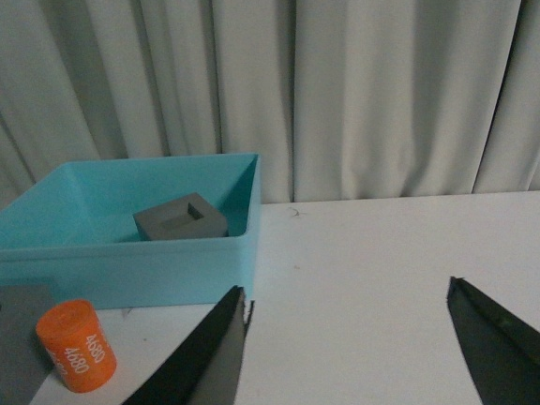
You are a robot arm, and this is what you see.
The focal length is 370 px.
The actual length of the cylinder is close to 92mm.
